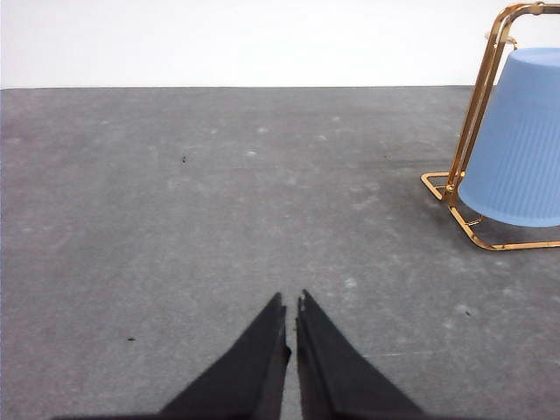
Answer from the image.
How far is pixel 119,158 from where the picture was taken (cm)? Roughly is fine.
about 45cm
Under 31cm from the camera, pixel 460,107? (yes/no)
no
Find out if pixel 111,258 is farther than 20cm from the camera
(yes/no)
yes
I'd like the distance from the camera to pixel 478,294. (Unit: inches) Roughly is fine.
about 11in
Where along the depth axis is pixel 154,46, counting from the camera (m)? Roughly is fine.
about 0.65m
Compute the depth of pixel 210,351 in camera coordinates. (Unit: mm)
about 241mm
